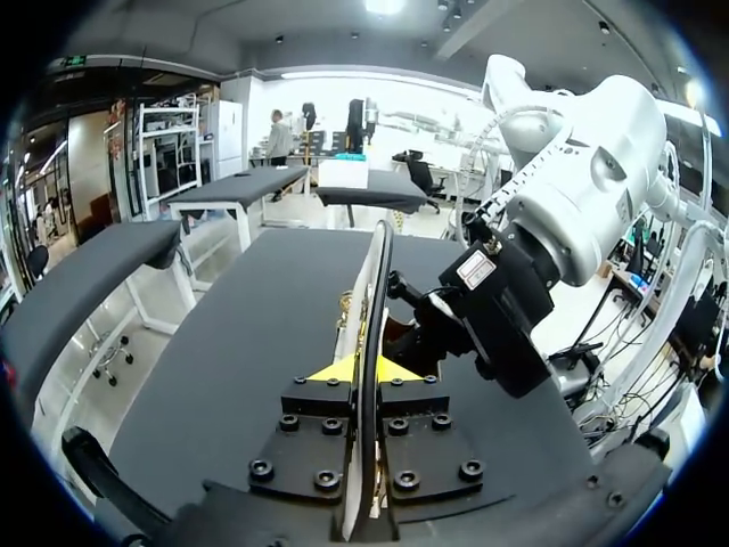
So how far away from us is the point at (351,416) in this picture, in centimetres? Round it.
The point at (351,416) lies at roughly 8 cm from the camera.

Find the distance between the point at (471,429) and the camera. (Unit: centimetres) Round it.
The point at (471,429) lies at roughly 25 cm from the camera.

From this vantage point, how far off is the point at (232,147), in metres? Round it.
From the lens, the point at (232,147) is about 3.80 m away.

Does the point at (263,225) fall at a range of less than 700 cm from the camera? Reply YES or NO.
YES

